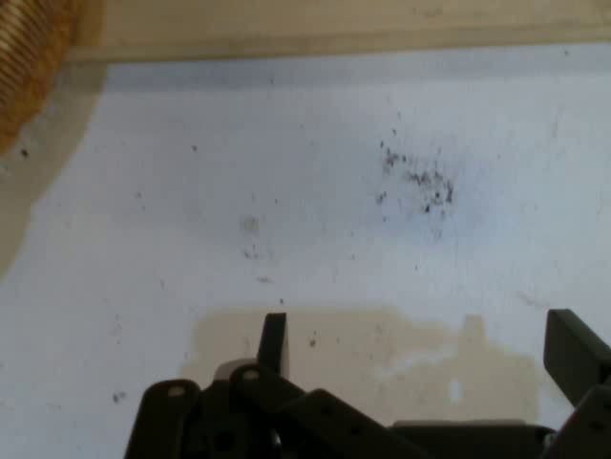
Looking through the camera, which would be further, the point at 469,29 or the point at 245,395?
the point at 469,29

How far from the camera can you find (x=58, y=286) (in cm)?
24.9

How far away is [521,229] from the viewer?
23.3 centimetres

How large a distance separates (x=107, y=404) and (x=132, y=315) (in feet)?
0.13

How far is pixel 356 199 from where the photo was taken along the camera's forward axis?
24.0 cm

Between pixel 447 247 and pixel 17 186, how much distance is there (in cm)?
18.6

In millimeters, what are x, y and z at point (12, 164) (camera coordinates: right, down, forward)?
(-128, -28, 255)

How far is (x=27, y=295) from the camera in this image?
250mm

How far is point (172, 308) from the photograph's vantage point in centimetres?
24.4

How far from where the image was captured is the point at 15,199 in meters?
0.25

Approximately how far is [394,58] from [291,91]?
45mm

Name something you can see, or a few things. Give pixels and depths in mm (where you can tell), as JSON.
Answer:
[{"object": "wicker basket", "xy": [30, 67]}, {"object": "chopping board", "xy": [334, 28], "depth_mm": 245}]

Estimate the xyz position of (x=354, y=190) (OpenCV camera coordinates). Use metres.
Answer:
(0.020, -0.016, 0.240)

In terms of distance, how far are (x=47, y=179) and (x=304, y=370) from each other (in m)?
0.14

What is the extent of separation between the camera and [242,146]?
0.25m

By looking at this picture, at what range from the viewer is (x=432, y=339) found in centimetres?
23.3
